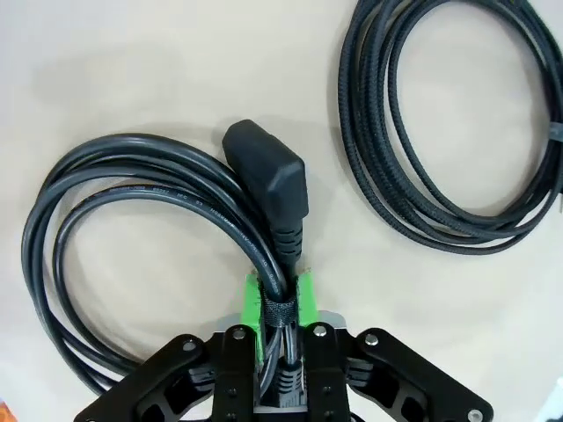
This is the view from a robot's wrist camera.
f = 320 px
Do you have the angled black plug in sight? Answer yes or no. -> Yes
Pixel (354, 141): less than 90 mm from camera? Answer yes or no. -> No
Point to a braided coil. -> (365, 150)
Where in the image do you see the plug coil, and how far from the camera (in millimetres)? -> (251, 237), 127 mm
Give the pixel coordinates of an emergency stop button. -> I can't answer that: there isn't an emergency stop button in the photo.
